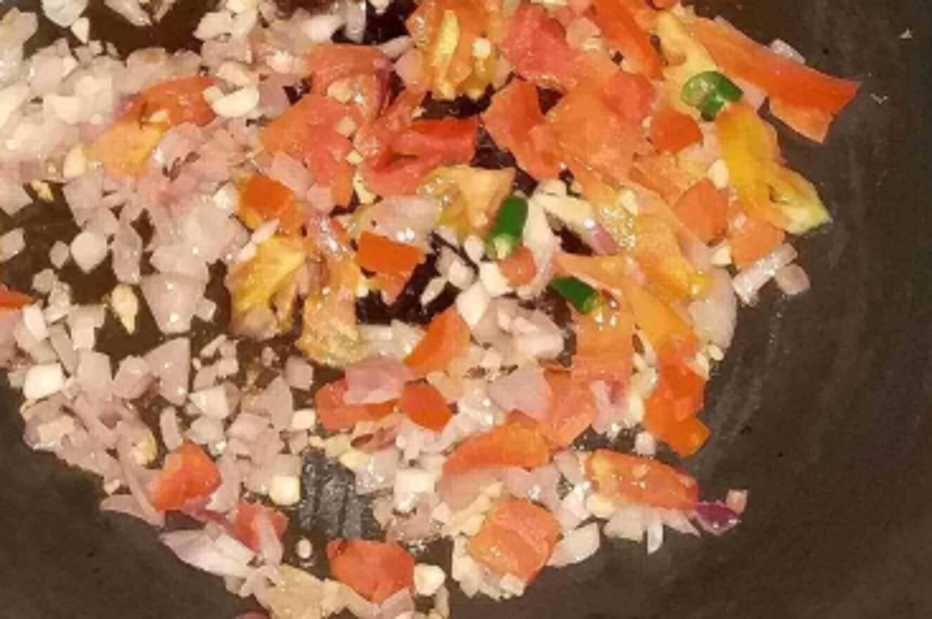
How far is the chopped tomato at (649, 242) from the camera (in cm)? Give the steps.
Opposite edges: (605, 184), (697, 297)
True size ≈ 2.8 cm
Size in the image = √((697 - 605)² + (297 - 184)²) = 146 px
Focal length ≈ 1910 px
Depth = focal length · true size / size in the image = 1910 · 2.8 / 146 = 36.6 cm
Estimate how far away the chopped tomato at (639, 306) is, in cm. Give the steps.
Opposite edges: (588, 256), (694, 357)
True size ≈ 2.7 cm
Size in the image = √((694 - 588)² + (357 - 256)²) = 146 px
Depth = focal length · true size / size in the image = 1910 · 2.7 / 146 = 35.3 cm
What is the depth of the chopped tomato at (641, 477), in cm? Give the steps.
Opposite edges: (584, 470), (698, 492)
True size ≈ 2.1 cm
Size in the image = √((698 - 584)² + (492 - 470)²) = 116 px
Depth = focal length · true size / size in the image = 1910 · 2.1 / 116 = 34.6 cm
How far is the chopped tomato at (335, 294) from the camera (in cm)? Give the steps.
Opposite edges: (332, 223), (316, 364)
True size ≈ 2.7 cm
Size in the image = √((332 - 316)² + (364 - 223)²) = 142 px
Depth = focal length · true size / size in the image = 1910 · 2.7 / 142 = 36.3 cm
